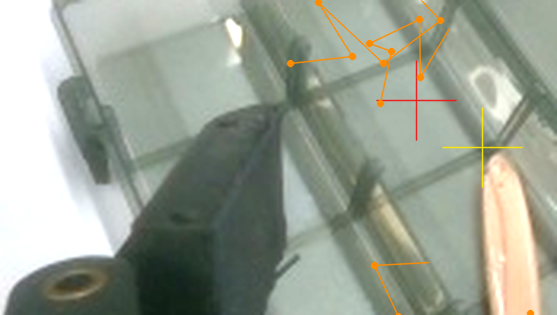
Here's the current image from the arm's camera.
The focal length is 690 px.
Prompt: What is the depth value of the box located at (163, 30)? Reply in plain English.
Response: Somewhere near 0.266 m.

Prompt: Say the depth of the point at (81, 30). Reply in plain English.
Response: It's 0.246 m away.

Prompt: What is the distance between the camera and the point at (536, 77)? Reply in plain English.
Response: It's about 0.224 m away.

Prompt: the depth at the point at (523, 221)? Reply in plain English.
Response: Its depth is about 0.232 m.

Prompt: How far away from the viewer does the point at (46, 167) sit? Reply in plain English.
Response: Looks like 0.248 m.

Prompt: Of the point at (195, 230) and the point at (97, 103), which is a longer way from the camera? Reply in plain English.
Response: That's the point at (97, 103).

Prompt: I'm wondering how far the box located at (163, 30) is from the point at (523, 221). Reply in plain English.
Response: Roughly 0.149 m.

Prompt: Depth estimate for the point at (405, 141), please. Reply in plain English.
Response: Close to 0.254 m.

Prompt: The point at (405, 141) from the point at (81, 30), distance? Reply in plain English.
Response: Just about 0.120 m.

